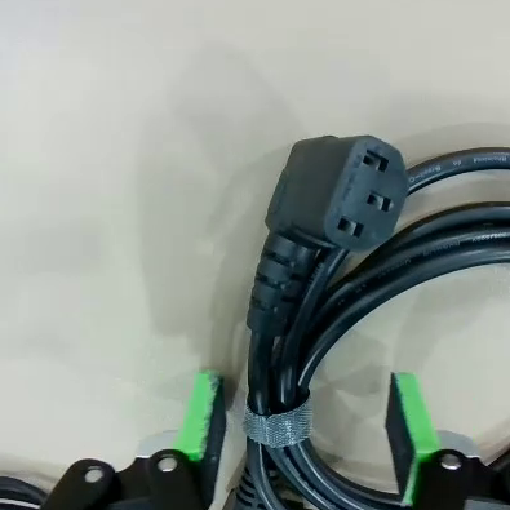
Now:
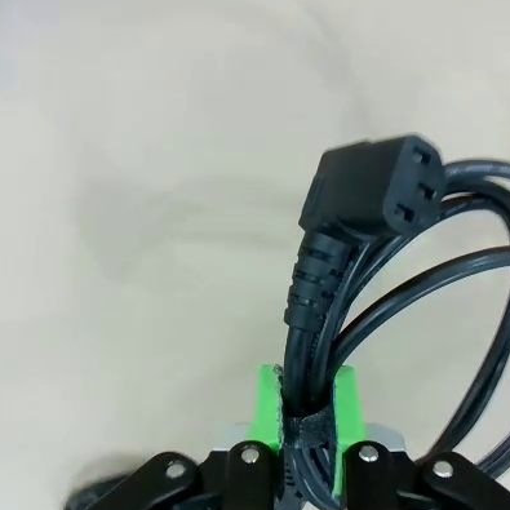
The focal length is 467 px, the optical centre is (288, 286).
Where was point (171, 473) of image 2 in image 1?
on the gripper
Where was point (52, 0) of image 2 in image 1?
out of view
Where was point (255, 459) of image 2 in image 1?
on the gripper
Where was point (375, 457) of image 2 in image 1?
on the gripper
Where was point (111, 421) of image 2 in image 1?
out of view
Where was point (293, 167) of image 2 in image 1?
out of view
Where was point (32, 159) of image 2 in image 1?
out of view
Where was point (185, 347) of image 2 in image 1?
out of view
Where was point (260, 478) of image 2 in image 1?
on the gripper
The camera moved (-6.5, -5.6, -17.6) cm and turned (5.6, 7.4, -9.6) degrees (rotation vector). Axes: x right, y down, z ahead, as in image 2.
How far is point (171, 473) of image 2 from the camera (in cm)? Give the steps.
Match in image 1: it moves with the camera, so can't triangulate
Depth ~ 9.7 cm
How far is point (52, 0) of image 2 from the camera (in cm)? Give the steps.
Match in image 1: out of view, so can't triangulate
Depth ~ 20.3 cm
